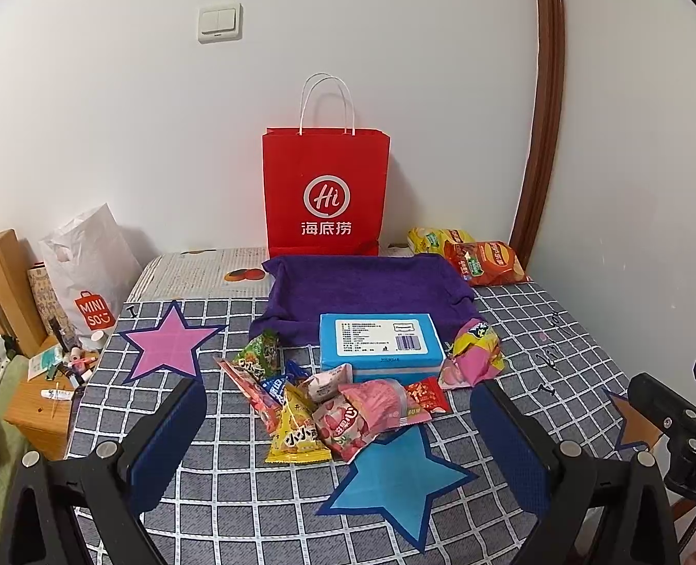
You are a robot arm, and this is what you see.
> Tell me if point [186, 506] is beyond 39 centimetres from the camera.
No.
> depth of point [511, 536]
Use centimeters. No need to be exact.
22 centimetres.
> Estimate depth: point [304, 165]. Use centimeters. No need to be exact.
52 centimetres.
> How far is point [304, 165] to point [509, 519] in centimeters? No need to be exact.
60 centimetres.
